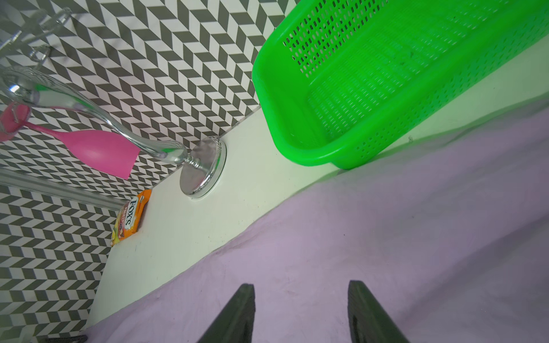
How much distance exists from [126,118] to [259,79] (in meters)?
0.324

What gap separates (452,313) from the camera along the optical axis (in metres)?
0.149

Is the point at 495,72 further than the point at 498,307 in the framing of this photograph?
Yes

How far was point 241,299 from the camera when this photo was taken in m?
0.078

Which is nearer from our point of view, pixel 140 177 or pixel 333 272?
pixel 333 272

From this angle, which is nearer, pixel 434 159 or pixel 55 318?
pixel 434 159

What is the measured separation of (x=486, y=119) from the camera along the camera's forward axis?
188 millimetres

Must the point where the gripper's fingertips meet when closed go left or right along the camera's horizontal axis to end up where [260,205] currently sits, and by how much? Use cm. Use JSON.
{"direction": "left", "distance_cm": 3.7}

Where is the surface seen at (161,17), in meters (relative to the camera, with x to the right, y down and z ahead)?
(-0.182, -0.227, 0.295)

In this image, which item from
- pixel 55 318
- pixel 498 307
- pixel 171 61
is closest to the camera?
pixel 498 307

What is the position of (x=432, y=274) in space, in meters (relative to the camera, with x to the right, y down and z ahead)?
(0.129, 0.078, 0.163)

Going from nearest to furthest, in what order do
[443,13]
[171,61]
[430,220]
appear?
1. [430,220]
2. [443,13]
3. [171,61]

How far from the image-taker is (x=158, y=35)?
310 mm

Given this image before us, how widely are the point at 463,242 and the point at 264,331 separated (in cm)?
21.8

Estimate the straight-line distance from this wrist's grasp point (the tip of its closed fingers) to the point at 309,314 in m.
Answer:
0.142

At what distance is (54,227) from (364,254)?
82.8 centimetres

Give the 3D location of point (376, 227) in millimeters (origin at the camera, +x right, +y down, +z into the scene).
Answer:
(99, 50, 199)

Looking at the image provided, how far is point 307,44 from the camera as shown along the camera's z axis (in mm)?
297

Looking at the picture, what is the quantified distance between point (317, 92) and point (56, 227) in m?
0.802

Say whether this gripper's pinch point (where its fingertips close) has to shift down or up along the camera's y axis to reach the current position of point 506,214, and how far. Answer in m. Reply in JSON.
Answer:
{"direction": "up", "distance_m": 0.023}

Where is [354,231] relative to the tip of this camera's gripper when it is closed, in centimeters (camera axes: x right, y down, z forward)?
(7.6, 0.6, 11.4)

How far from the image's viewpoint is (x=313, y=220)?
0.239m

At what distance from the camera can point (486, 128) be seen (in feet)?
0.584

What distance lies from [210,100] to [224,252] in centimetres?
28.7

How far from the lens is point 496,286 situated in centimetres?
14.2

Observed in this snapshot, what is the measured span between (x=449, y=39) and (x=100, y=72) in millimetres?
530

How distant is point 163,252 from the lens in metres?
0.406
